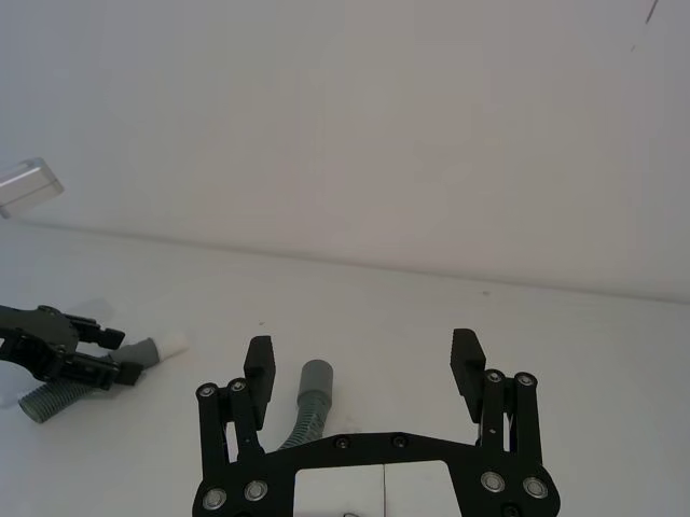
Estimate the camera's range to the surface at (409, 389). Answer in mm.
398

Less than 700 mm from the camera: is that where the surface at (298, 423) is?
yes

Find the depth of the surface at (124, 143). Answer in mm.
585

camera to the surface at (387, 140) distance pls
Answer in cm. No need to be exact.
52

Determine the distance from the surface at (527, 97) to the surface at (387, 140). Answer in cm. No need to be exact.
16

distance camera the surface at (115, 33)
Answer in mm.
508

